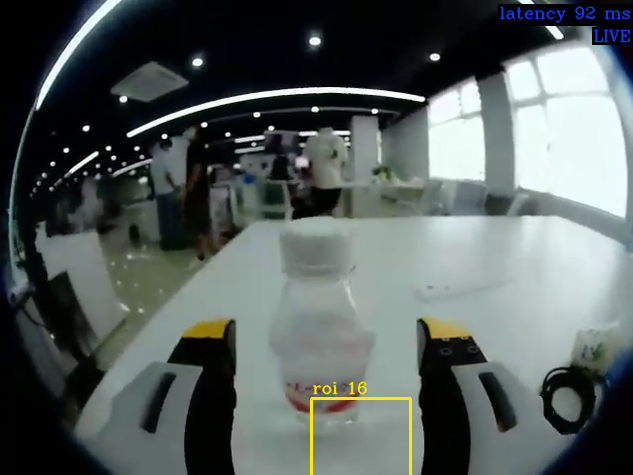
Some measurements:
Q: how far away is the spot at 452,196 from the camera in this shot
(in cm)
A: 207
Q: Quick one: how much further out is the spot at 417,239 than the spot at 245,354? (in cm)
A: 39
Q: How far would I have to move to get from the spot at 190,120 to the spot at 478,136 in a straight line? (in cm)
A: 603
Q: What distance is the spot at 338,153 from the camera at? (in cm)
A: 240
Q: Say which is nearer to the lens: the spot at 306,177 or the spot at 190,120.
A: spot at 306,177
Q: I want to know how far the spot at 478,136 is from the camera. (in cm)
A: 237
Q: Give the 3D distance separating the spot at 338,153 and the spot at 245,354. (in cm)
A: 247
